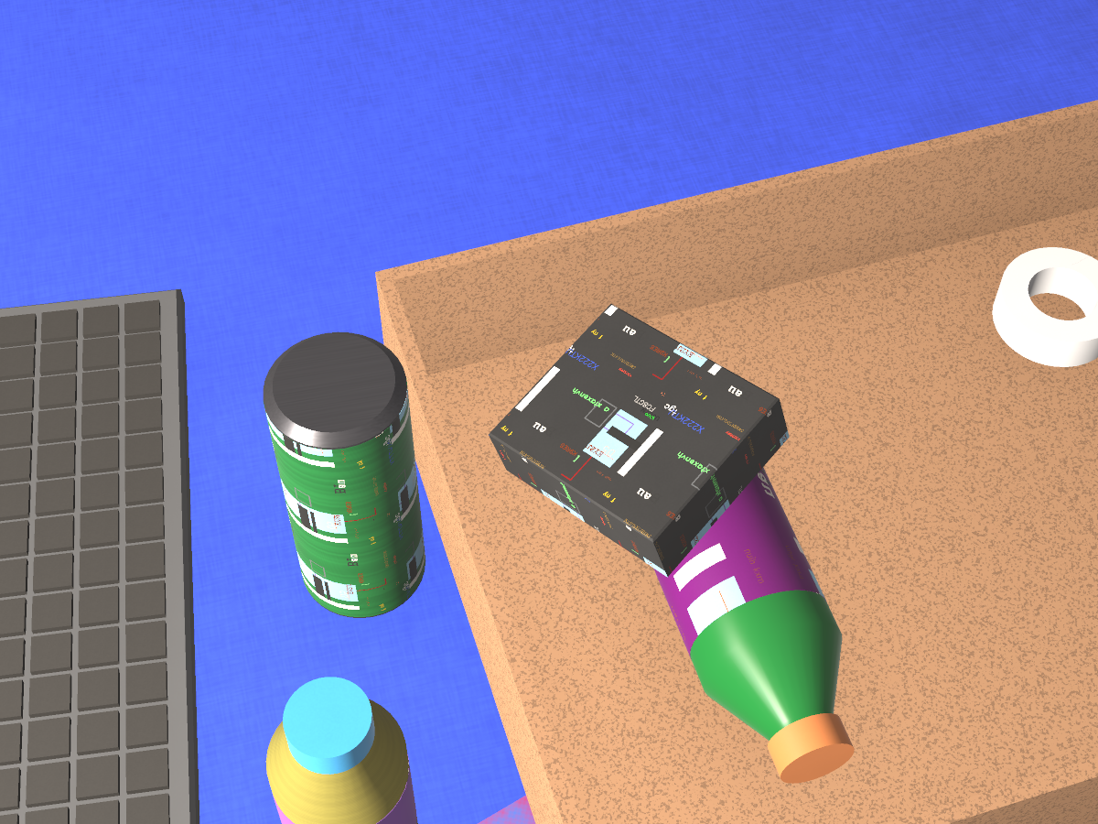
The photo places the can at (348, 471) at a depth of 63 cm.
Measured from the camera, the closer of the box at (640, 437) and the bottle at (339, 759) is the bottle.
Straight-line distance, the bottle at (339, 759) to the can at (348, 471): 11 cm.
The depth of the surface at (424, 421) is 70 cm.
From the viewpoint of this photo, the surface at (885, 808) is 67 cm away.
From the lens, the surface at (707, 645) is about 66 cm away.
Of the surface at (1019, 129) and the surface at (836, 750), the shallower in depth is the surface at (836, 750).
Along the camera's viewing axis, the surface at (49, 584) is 71 cm out.
